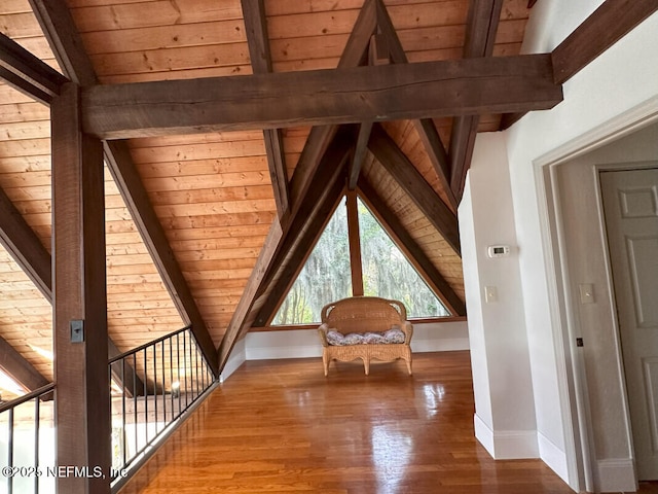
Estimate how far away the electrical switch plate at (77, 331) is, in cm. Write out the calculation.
Edge pixels: (76, 319), (77, 343)
Physical span: about 12.3 cm
Apparent span = sqrt((77 - 76)^2 + (343 - 319)^2) = 24 px
Focal length: about 370 px
Distance from the camera = focal length * physical span / apparent span = 370 * 12.3 / 24 = 189.6 cm
